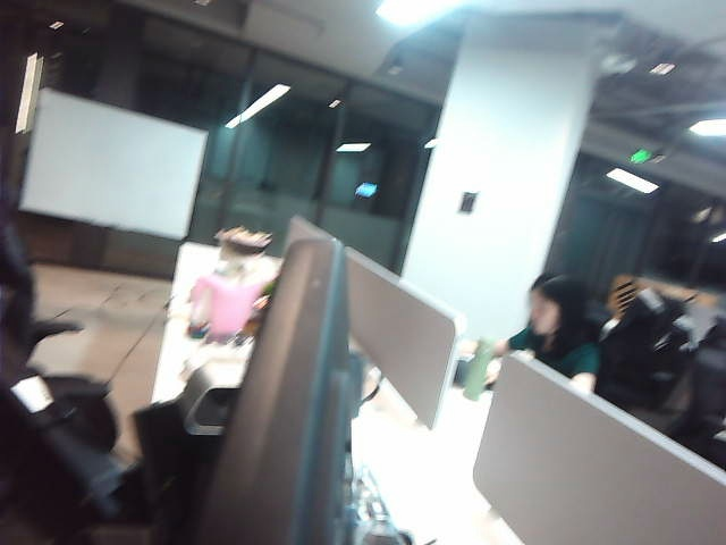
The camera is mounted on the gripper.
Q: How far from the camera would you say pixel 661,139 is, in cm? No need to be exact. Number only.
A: 564
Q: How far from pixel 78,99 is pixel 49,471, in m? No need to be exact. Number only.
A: 3.91
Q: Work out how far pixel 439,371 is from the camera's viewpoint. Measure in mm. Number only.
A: 1425
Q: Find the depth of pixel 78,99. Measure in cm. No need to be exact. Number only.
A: 357
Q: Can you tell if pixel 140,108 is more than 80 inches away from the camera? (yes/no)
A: Yes
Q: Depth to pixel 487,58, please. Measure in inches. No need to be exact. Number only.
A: 156
